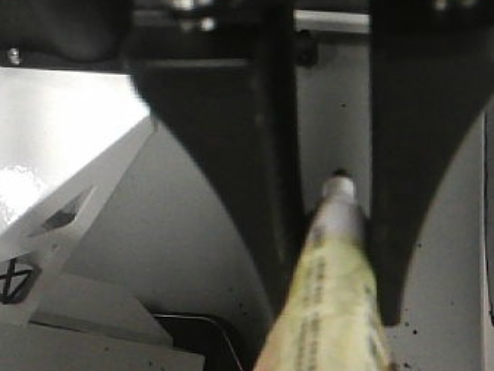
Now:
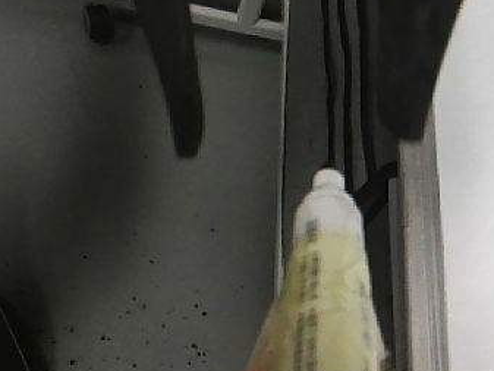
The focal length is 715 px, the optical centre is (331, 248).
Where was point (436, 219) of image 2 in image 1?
out of view
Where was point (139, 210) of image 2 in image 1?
hidden
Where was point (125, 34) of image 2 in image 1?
[327, 55]
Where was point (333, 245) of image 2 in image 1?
moved
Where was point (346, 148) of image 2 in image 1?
out of view
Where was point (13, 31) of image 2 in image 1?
hidden
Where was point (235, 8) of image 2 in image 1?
hidden
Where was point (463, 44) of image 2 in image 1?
out of view
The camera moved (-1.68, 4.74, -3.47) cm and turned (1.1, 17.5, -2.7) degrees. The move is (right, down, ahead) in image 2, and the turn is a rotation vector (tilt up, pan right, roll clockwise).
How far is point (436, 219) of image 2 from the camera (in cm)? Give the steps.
In image 1: out of view, so can't triangulate
Estimated depth ≈ 34.9 cm
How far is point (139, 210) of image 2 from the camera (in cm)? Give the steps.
In image 1: hidden, so can't triangulate
Estimated depth ≈ 119.8 cm
